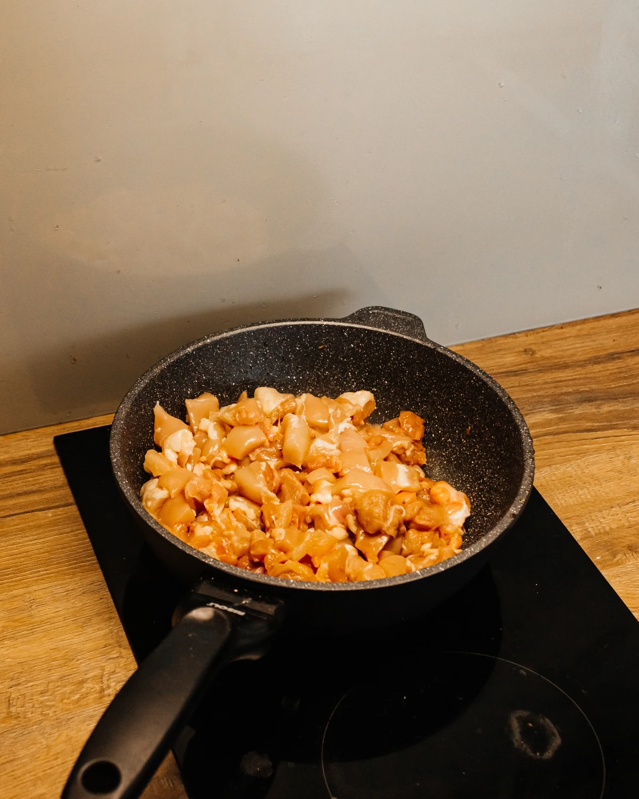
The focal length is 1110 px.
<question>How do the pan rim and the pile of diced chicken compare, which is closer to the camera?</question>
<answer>The pan rim</answer>
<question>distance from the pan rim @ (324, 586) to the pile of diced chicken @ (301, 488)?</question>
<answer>About 13.7 centimetres</answer>
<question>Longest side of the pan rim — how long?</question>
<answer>About 26.1 centimetres</answer>
